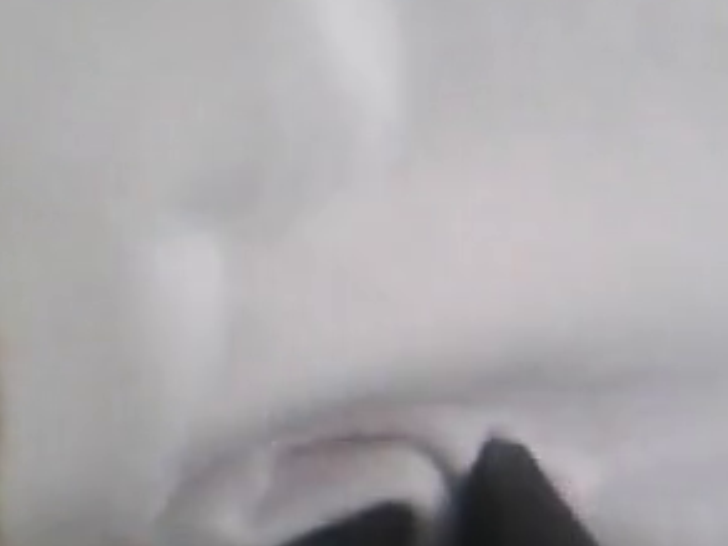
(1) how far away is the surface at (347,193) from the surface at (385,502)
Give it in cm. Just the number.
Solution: 2.9
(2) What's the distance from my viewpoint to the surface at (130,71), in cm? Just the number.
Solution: 10.0
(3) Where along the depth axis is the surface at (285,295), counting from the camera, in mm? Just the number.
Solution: 115
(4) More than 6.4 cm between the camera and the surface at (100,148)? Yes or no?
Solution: Yes
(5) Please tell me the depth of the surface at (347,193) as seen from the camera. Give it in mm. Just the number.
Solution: 114
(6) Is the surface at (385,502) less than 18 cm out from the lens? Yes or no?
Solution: Yes
